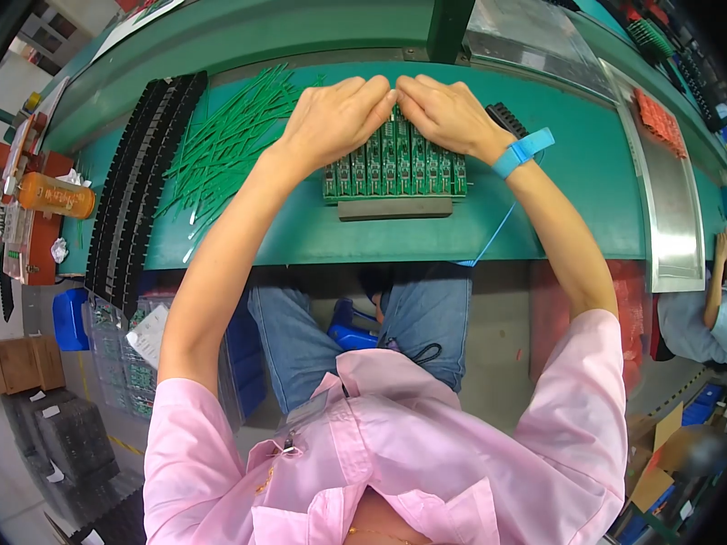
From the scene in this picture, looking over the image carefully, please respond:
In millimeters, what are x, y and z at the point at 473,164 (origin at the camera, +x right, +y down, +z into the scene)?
(149, -143, 333)

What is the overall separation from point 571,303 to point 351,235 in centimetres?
27.6

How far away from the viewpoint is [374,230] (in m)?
0.33

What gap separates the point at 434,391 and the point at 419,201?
0.30m

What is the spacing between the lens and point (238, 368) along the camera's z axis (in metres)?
0.72

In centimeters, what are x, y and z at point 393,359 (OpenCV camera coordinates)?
(5.5, 15.5, 48.3)

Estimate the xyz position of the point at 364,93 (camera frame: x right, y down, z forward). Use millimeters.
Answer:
(4, -159, 212)

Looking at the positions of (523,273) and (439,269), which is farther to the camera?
(523,273)

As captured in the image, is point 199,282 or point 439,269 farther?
point 439,269

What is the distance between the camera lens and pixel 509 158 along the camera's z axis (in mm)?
236

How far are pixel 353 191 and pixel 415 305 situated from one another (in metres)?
0.31

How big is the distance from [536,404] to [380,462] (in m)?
0.16

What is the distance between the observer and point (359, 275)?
3.549ft

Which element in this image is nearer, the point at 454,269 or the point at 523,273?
the point at 454,269

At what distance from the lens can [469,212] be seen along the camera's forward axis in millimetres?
328

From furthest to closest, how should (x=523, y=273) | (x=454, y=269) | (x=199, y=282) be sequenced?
1. (x=523, y=273)
2. (x=454, y=269)
3. (x=199, y=282)

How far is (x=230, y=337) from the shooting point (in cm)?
70.3

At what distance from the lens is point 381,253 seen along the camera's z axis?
332mm

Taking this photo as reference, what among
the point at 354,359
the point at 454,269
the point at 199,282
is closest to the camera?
the point at 199,282

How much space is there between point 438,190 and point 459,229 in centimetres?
5.6

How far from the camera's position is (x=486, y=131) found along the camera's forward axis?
0.24 m

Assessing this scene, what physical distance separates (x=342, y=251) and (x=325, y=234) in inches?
1.16

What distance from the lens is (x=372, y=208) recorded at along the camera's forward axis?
309mm
